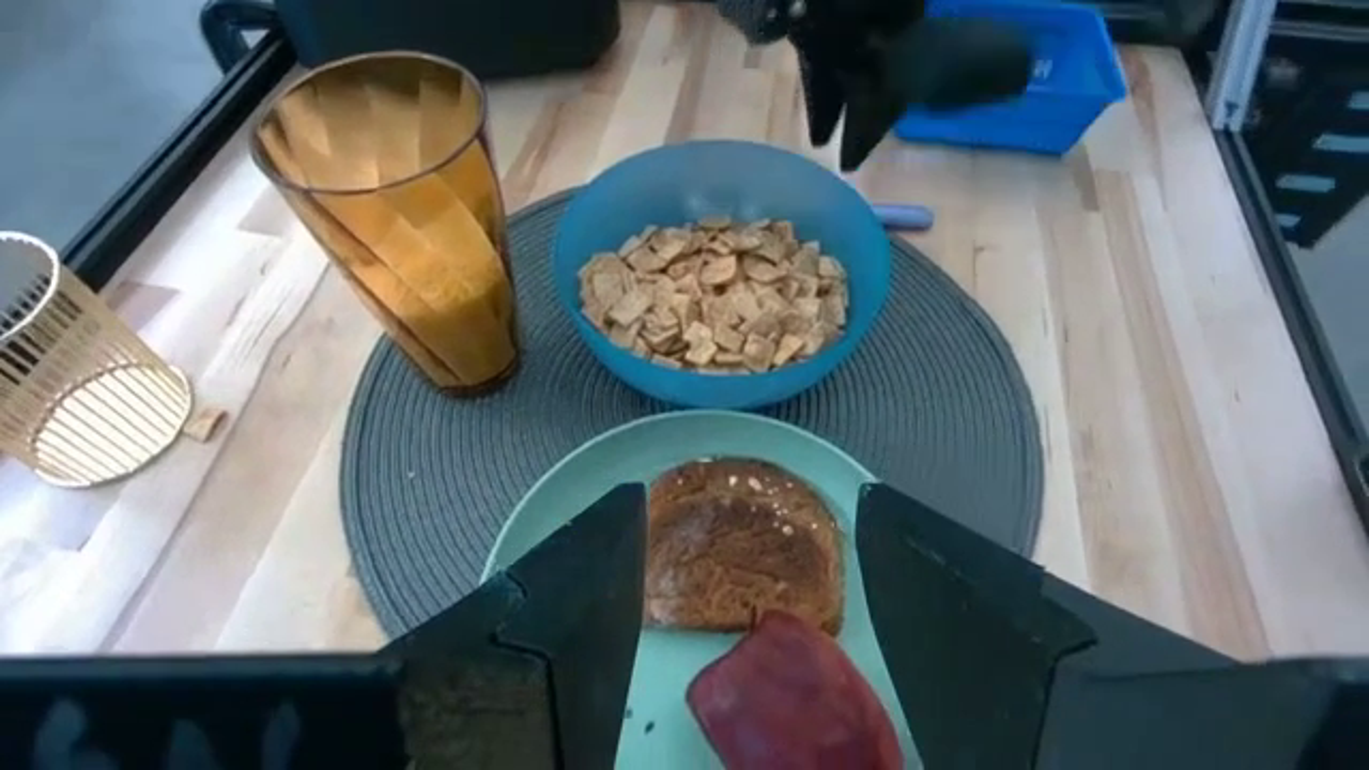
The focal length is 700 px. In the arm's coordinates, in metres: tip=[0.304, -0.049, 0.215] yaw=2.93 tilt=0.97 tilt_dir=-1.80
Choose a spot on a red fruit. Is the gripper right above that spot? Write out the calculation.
Red fruit: pixel (792, 696)
Spot straight below the gripper: (705, 719)
Gap right in the picture ≈ 0.029 m
Gap up in the picture ≈ 0.006 m
Picture right, in the arm's axes = (cos(yaw), sin(yaw)) = (cos(2.93), sin(2.93)) = (-0.978, 0.210)
Picture up, in the arm's axes = (-sin(yaw), cos(yaw)) = (-0.210, -0.978)
Move = gap right * picture right + gap up * picture up = 0.029 * (-0.978, 0.210) + 0.006 * (-0.210, -0.978) = (-0.030, 0.000) m
Target = tip + move = (0.304, -0.049) + (-0.030, 0.000) = (0.274, -0.049) m
Length of the move = sqrt((-0.030)^2 + 0.000^2) = 0.030 m
Lined up (within 0.02 m)? 0.030 >= 0.02, so no
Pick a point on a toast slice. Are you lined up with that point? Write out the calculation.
Toast slice: pixel (736, 542)
Spot straight below the gripper: (705, 719)
Gap right in the picture ≈ 0.016 m
Gap up in the picture ≈ 0.079 m
Picture right, in the arm's axes = (cos(yaw), sin(yaw)) = (cos(2.93), sin(2.93)) = (-0.978, 0.210)
Picture up, in the arm's axes = (-sin(yaw), cos(yaw)) = (-0.210, -0.978)
Move = gap right * picture right + gap up * picture up = 0.016 * (-0.978, 0.210) + 0.079 * (-0.210, -0.978) = (-0.032, -0.074) m
Target = tip + move = (0.304, -0.049) + (-0.032, -0.074) = (0.272, -0.123) m
Length of the move = sqrt((-0.032)^2 + (-0.074)^2) = 0.081 m
Lined up (within 0.02 m)? 0.081 >= 0.02, so no
